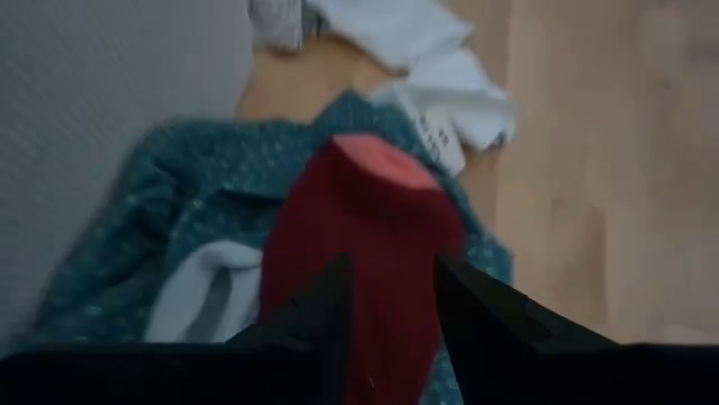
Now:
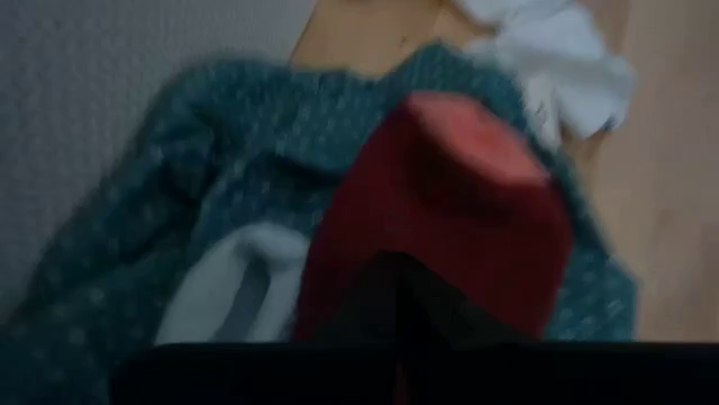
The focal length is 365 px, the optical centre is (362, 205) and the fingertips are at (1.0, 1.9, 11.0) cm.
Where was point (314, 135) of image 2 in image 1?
[257, 173]
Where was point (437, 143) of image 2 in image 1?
[357, 166]
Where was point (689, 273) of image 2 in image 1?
[578, 248]
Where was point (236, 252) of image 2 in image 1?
[202, 265]
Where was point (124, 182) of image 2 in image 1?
[107, 224]
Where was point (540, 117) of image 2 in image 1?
[443, 139]
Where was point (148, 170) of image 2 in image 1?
[126, 212]
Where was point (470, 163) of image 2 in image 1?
[381, 178]
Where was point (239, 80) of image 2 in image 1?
[192, 139]
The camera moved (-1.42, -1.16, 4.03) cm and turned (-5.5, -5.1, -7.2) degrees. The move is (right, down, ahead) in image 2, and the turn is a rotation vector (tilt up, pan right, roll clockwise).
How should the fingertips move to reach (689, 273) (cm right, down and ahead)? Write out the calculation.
In image 1: (578, 248)
Lens distortion: small
With the camera's turn undone = (578, 248) rotated by (5.5, 5.1, 7.2) degrees = (616, 244)
Disparity in x = 616 - 689 = -73 px
Pixels from centre = 616 - 362 = 254 px
Depth = (focal length * move right - pixels from centre * move ahead) / disparity = (365 * (-1.42) - 254 * 4.03) / (-73) = (-518.3 - 1023.62) / (-73) = -1541.92 / (-73) = 21.1 cm
Right of the camera: about 19.2 cm
Down from the camera: about 4.0 cm
Offset = (right, down, depth) - fingertips = (19.2, 4.0, 21.1) - (1.0, 1.9, 11.0) = (18.2, 2.1, 10.1) cm
If I closed now, would that point be between the fingertips? no
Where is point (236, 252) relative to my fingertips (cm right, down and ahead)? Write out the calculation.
In image 1: (202, 265)
Lens distortion: small
With the camera's turn undone = (202, 265) rotated by (5.5, 5.1, 7.2) degrees = (237, 211)
Disparity in y = 211 - 252 = -41 px
Pixels from centre = 211 - 205 = 6 px
Depth = (focal length * move down - pixels from centre * move ahead) / disparity = (365 * (-1.16) - 6 * 4.03) / (-41) = (-423.4 - 24.18) / (-41) = -447.58 / (-41) = 10.9 cm
Right of the camera = (x - centre x) * depth / focal length = (236 - 362) * 10.9 / 365 = -3.8 cm
Down from the camera = (y - centre y) * depth / focal length = (252 - 205) * 10.9 / 365 = 1.4 cm
Offset = (right, down, depth) - fingertips = (-3.8, 1.4, 10.9) - (1.0, 1.9, 11.0) = (-4.8, -0.5, -0.1) cm
If I closed now, would that point be between the fingertips? maybe
